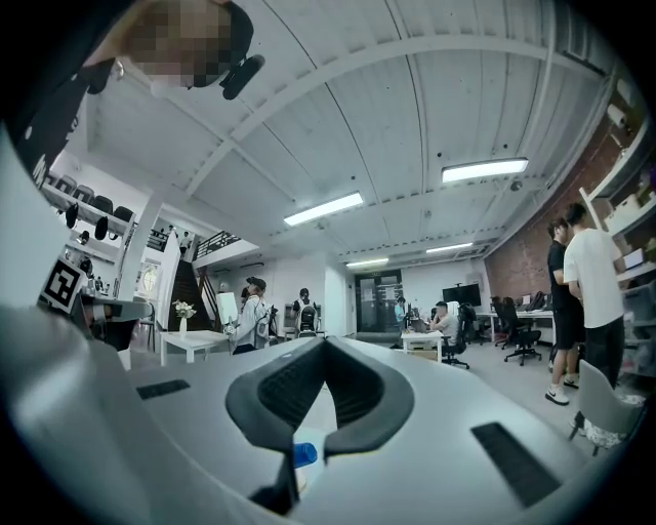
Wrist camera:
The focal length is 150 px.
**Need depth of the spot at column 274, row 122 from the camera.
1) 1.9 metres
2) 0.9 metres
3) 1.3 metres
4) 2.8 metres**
3)

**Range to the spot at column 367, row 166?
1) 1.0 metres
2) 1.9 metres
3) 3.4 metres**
2)

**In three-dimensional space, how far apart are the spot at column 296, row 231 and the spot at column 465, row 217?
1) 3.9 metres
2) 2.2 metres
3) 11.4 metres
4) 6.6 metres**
1)

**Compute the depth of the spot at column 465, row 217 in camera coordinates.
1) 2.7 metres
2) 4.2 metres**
1)

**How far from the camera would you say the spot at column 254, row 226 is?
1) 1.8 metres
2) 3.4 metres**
2)

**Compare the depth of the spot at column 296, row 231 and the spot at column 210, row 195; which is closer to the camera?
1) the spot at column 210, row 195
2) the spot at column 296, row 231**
1)

